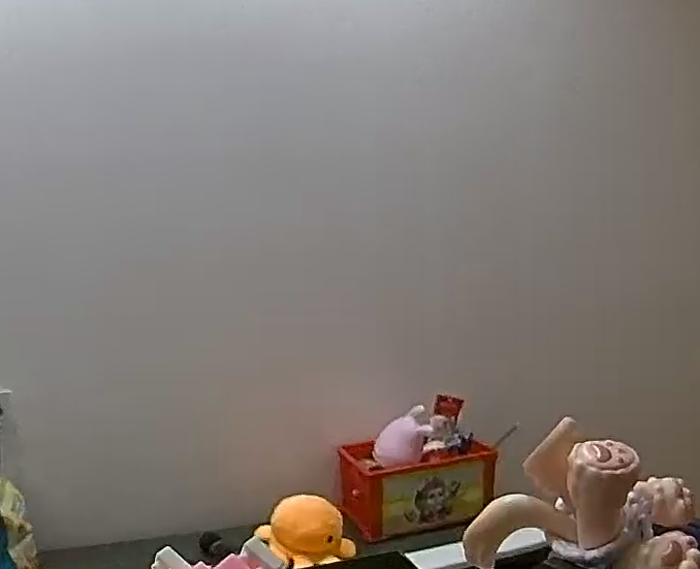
Compute the depth of the spot at pixel <171, 187> in camera coordinates. Give it in metres.
Answer: 1.35
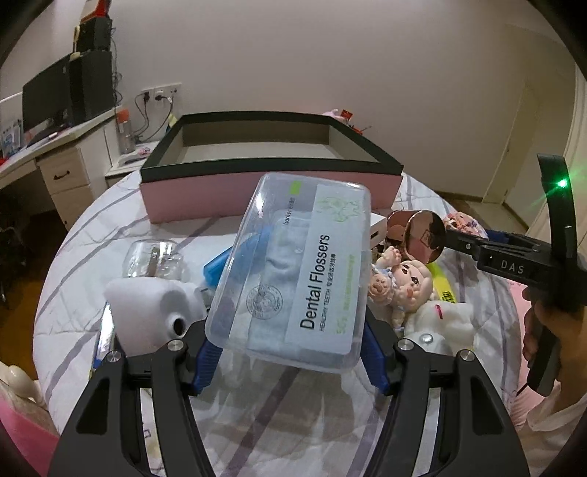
Compute the depth of the spot at pixel <420, 286> in camera coordinates. Give it in metres.
Answer: 0.14
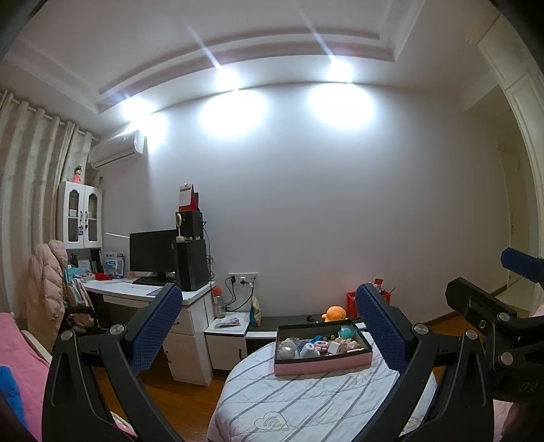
Compute the depth of the spot at pixel <257, 368> in camera coordinates. Give it in metres.
Answer: 0.50
